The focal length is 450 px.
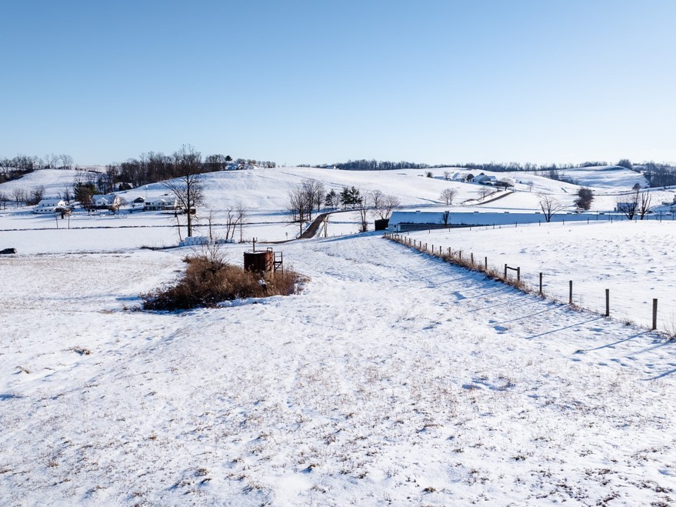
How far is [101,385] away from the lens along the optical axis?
10854mm

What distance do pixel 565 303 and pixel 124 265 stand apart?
1322 inches

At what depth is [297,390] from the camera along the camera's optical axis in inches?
402

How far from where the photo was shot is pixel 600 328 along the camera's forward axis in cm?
1438

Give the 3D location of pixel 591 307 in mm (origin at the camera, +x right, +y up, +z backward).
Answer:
(9571, -2053, -17309)

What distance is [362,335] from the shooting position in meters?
15.0

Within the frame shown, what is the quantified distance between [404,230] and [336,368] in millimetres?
63005

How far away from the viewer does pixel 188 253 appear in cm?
4579

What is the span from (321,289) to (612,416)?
17031 millimetres

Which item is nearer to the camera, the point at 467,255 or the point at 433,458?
the point at 433,458

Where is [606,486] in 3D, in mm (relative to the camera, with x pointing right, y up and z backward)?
(3458, -3011, -5894)

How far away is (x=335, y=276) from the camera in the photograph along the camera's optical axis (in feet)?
99.4

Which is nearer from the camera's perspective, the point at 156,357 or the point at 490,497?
the point at 490,497

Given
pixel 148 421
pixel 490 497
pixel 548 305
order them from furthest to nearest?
pixel 548 305 → pixel 148 421 → pixel 490 497

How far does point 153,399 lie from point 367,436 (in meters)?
5.05

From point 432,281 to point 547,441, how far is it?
18639mm

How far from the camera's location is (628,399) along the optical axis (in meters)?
9.04

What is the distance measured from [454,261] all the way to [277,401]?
2296 cm

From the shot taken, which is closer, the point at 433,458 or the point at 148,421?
the point at 433,458

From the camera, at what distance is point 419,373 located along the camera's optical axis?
11.1 meters

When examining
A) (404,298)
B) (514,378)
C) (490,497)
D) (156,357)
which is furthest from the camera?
(404,298)

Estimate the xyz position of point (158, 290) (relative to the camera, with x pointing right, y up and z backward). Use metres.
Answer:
(-9.77, -2.02, -24.11)

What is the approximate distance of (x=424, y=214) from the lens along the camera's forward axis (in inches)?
3064
